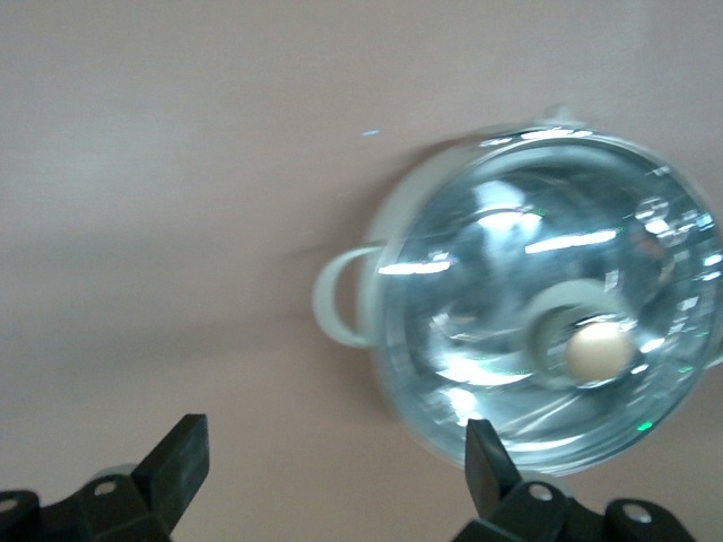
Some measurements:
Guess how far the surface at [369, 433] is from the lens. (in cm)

~46 centimetres.

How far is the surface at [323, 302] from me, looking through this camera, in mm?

~295 millimetres.

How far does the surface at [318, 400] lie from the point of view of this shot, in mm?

~445 millimetres.

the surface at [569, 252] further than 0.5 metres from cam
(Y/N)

N.

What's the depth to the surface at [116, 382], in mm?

~430 millimetres.

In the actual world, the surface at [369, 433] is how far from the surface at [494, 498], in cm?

~36 centimetres.

